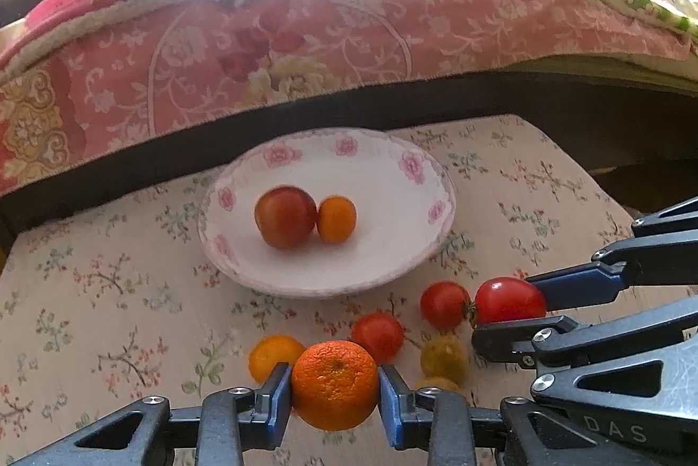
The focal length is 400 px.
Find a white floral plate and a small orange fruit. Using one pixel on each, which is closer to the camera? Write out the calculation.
White floral plate: at (392, 274), depth ≈ 22.1 cm
Small orange fruit: at (337, 219), depth ≈ 25.7 cm
Comparison: 22.1 < 25.7
Closer to the camera: white floral plate
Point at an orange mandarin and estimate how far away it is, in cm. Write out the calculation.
Pixel: (335, 383)
Opposite edges: (332, 341), (338, 431)
Span in pixels = √((338 − 332)² + (431 − 341)²) = 90 px
Physical span ≈ 3.3 cm
Depth = focal length × physical span / span in pixels = 400 × 3.3 / 90 = 14.7 cm
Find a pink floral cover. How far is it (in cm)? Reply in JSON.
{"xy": [286, 51], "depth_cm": 31.0}
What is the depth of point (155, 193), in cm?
34.3
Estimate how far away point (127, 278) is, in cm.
27.6
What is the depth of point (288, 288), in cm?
22.4
